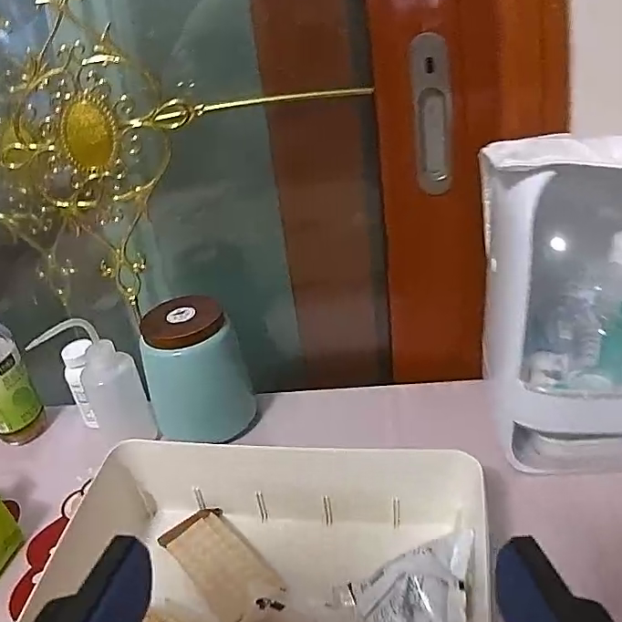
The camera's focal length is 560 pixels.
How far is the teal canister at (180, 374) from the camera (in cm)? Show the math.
True size ~ 10.0 cm
Edges: (148, 384), (242, 357)
Size in the image = sqrt((242 - 148)**2 + (384 - 357)**2) = 98 px
Distance from the camera = focal length * true size / size in the image = 560 * 10.0 / 98 = 57.1 cm
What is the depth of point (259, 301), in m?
0.646
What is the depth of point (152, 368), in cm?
54.1
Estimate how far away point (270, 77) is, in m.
0.484
